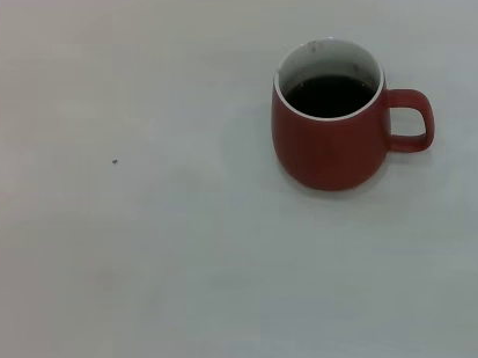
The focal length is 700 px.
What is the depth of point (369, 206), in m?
0.56
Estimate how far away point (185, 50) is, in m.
0.64
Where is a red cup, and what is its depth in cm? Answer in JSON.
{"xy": [325, 148], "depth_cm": 51.5}
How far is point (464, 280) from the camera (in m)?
0.53
